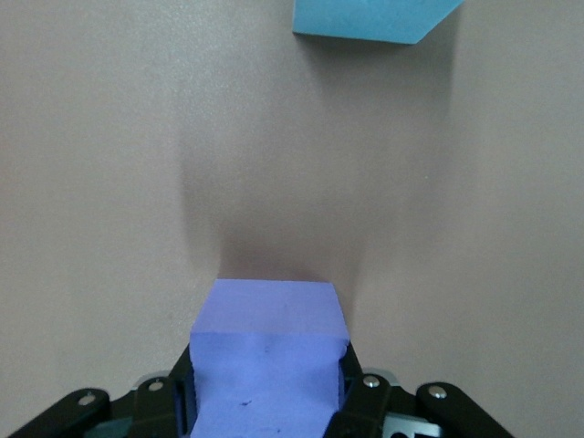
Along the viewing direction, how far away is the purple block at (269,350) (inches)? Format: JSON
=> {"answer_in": 5}
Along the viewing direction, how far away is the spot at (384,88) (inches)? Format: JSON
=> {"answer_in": 7}
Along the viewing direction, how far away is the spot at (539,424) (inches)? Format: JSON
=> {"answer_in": 8}
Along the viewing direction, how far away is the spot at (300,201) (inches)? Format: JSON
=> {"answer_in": 7}
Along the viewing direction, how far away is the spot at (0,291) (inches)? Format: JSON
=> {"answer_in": 7}
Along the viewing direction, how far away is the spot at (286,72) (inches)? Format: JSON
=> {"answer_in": 7}
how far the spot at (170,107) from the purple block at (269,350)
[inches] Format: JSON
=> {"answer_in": 5}
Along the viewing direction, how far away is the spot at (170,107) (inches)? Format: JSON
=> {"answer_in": 7}
